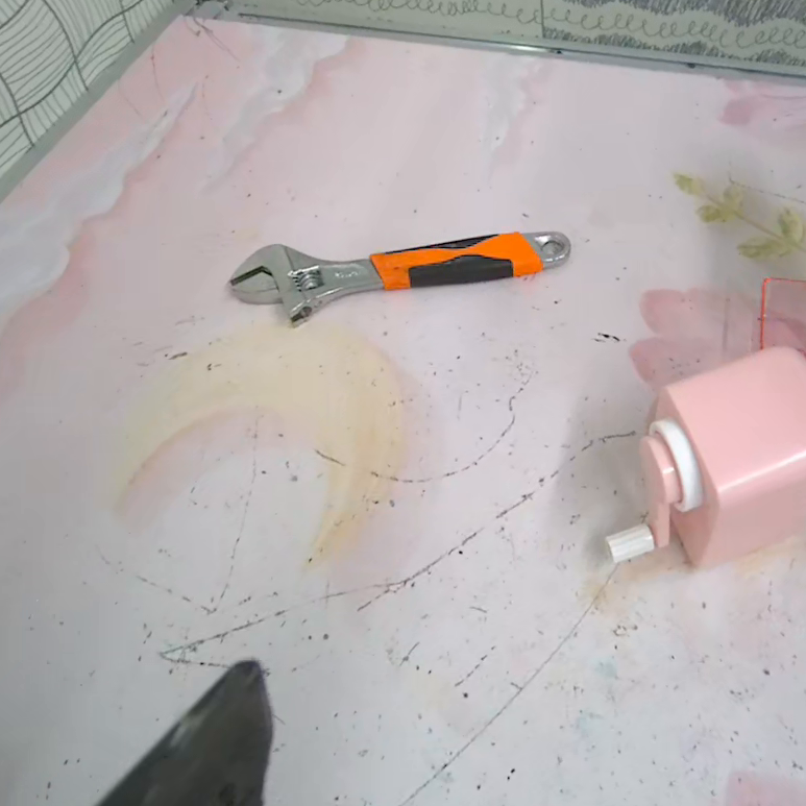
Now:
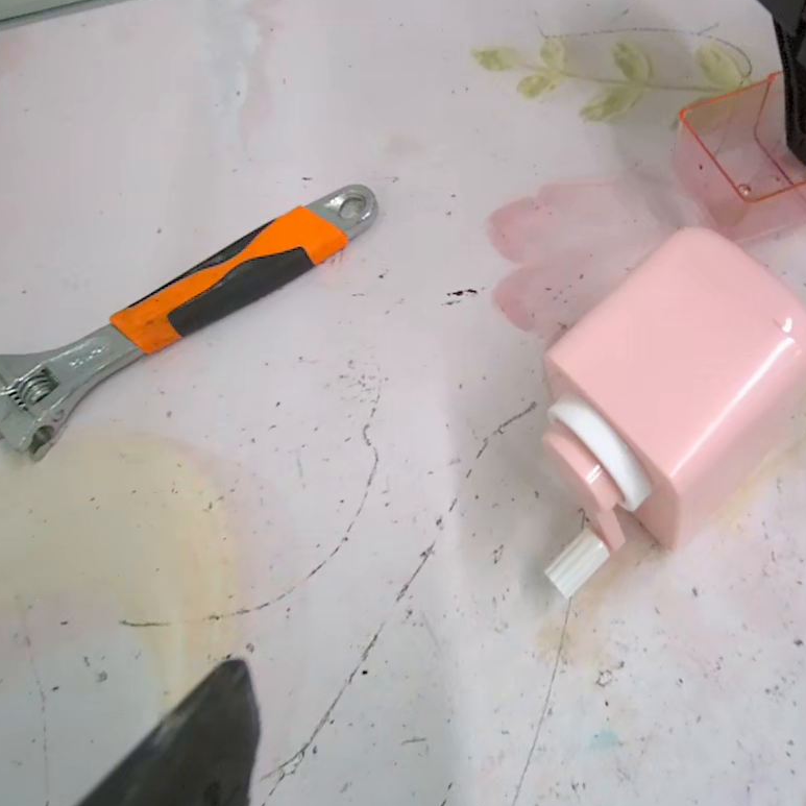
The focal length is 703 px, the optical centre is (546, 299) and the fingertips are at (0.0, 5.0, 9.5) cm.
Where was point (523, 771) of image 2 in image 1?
[545, 662]
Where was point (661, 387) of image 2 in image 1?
[732, 432]
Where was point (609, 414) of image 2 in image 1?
[691, 434]
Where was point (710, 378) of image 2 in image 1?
[765, 443]
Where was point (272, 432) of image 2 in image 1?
[448, 373]
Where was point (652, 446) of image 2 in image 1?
[713, 466]
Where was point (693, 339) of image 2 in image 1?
[763, 415]
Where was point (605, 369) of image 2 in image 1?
[698, 404]
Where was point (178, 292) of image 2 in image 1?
[419, 256]
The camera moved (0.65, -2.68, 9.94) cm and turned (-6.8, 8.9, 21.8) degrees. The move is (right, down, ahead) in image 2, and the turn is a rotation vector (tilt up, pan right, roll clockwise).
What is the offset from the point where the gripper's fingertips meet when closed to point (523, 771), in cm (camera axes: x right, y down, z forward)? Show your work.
Same point in image 1: (545, 662)
Lens distortion: small
With the camera's turn undone = (545, 662) rotated by (6.8, -8.9, -21.8) degrees = (554, 559)
Disparity in y = 559 − 771 = -212 px
Pixels from centre = 559 − 299 = 260 px
Depth = (focal length × move down − pixels from centre × move ahead) / disparity = (703 × (-2.68) − 260 × 9.94) / (-212) = (-1884.04 − 2584.4) / (-212) = -4468.44 / (-212) = 21.1 cm
Right of the camera ≈ -0.7 cm
Down from the camera ≈ 13.3 cm
From the fingertips = (right, down, depth) − fingertips = (-0.7, 13.3, 21.1) − (0.0, 5.0, 9.5) = (-0.7, 8.3, 11.6) cm
Is that point where the fingertips would close? no
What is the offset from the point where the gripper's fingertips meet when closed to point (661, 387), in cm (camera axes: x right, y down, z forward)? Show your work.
Same point in image 1: (732, 432)
Lens distortion: small
With the camera's turn undone = (732, 432) rotated by (6.8, -8.9, -21.8) degrees = (639, 291)
Disparity in y = 291 − 387 = -96 px
Pixels from centre = 291 − 299 = -8 px
Depth = (focal length × move down − pixels from centre × move ahead) / disparity = (703 × (-2.68) − (-8) × 9.94) / (-96) = (-1884.04 − (-79.52)) / (-96) = -1804.52 / (-96) = 18.8 cm
Right of the camera ≈ 3.1 cm
Down from the camera ≈ 2.2 cm
From the fingertips = (right, down, depth) − fingertips = (3.1, 2.2, 18.8) − (0.0, 5.0, 9.5) = (3.1, -2.8, 9.3) cm
Is that point where the fingertips would close? no
